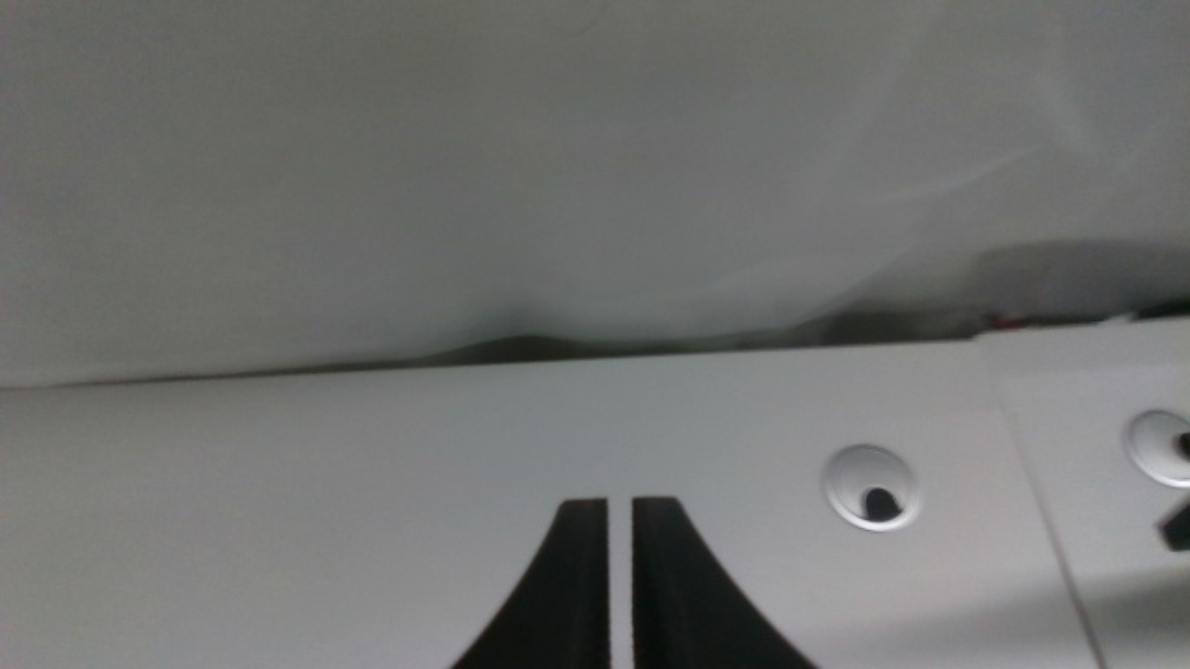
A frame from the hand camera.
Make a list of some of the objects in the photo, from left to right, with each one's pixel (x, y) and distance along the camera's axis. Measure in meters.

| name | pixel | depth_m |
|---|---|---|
| translucent plastic sheet | [201, 188] | 0.408 |
| black plastic part | [878, 504] | 0.518 |

